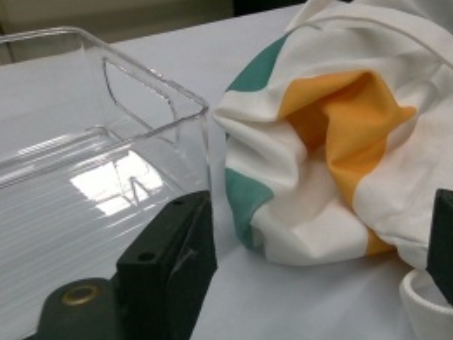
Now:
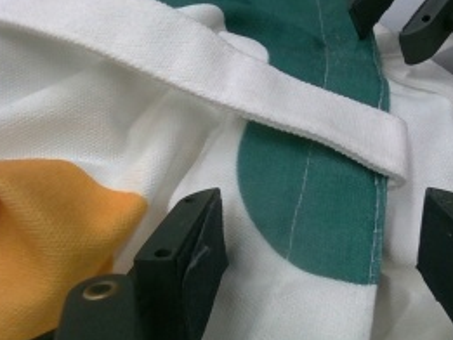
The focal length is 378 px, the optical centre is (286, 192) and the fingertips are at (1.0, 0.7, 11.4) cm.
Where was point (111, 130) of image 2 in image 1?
[394, 85]
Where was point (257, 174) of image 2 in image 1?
out of view
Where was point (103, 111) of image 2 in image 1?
[394, 74]
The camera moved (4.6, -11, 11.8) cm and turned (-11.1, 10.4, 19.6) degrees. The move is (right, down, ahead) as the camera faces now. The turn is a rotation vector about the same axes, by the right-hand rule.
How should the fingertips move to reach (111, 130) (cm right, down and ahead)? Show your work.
Match in image 1: (394, 85)
Lens distortion: small
Corrected for the turn = (394, 85) rotated by (11.1, -10.4, -19.6) degrees = (273, -15)
Disparity in x = 273 - 111 = 162 px
Pixels from centre = 273 - 286 = -13 px
Depth = (focal length * move right - pixels from centre * move ahead) / disparity = (378 * 4.6 - (-13) * 11.8) / 162 = (1738.8 - (-153.4)) / 162 = 1892.2 / 162 = 11.7 cm
Right of the camera = (x - centre x) * depth / focal length = (111 - 286) * 11.7 / 378 = -5.4 cm
Down from the camera = (y - centre y) * depth / focal length = (130 - 192) * 11.7 / 378 = -1.9 cm
Offset = (right, down, depth) - fingertips = (-5.4, -1.9, 11.7) - (1.0, 0.7, 11.4) = (-6.4, -2.6, 0.3) cm
Would closing now pinch that exact spot? no
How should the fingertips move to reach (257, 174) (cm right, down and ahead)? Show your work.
Match in image 1: out of view, so can't triangulate
Estimated depth: about 11.1 cm
Right of the camera = (x - centre x) * depth / focal length = (257 - 286) * 11.1 / 378 = -0.9 cm
Down from the camera = (y - centre y) * depth / focal length = (174 - 192) * 11.1 / 378 = -0.5 cm
Offset = (right, down, depth) - fingertips = (-0.9, -0.5, 11.1) - (1.0, 0.7, 11.4) = (-1.9, -1.2, -0.3) cm
Would closing now pinch that exact spot? maybe
